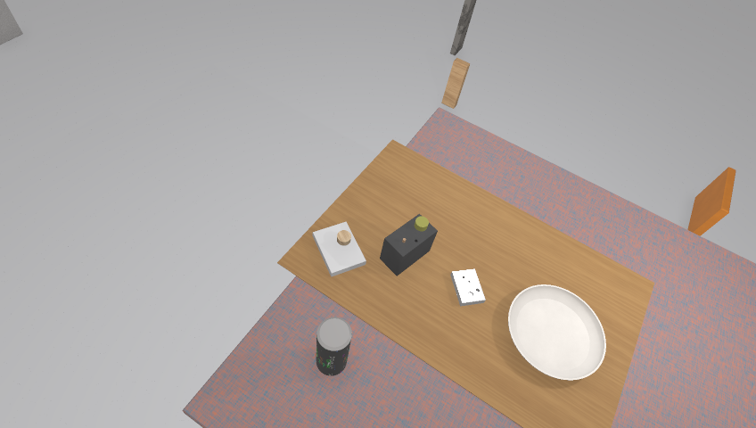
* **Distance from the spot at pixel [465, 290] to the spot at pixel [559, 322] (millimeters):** 189 millimetres
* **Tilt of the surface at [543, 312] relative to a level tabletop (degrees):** 0°
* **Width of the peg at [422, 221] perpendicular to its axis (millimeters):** 26 millimetres
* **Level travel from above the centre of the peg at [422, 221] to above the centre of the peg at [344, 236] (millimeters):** 146 millimetres
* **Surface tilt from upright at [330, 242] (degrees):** 90°
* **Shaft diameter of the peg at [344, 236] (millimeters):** 28 millimetres
